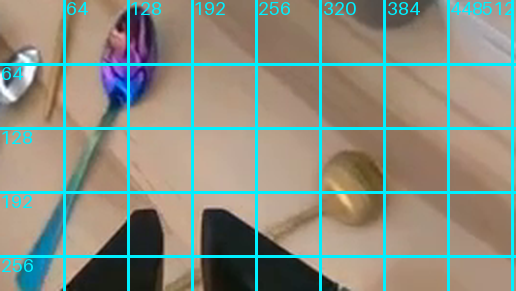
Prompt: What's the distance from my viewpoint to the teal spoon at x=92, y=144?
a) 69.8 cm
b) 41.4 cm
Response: b) 41.4 cm

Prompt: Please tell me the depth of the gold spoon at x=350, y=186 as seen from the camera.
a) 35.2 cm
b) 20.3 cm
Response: a) 35.2 cm

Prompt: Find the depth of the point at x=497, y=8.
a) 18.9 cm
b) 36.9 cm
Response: b) 36.9 cm

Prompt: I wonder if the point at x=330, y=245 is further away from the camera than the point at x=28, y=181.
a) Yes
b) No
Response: b) No

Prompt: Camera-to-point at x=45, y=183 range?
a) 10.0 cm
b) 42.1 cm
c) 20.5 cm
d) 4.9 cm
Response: b) 42.1 cm

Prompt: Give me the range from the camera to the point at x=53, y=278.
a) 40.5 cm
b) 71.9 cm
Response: a) 40.5 cm

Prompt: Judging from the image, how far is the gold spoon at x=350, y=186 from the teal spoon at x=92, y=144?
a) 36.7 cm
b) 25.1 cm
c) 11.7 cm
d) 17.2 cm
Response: d) 17.2 cm

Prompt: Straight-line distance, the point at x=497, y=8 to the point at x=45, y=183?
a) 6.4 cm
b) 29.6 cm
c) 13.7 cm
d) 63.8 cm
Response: b) 29.6 cm

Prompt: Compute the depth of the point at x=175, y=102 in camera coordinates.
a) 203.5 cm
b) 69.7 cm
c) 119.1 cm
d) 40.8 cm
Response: d) 40.8 cm

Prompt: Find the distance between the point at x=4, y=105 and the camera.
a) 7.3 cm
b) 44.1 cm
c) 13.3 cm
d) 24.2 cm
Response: b) 44.1 cm

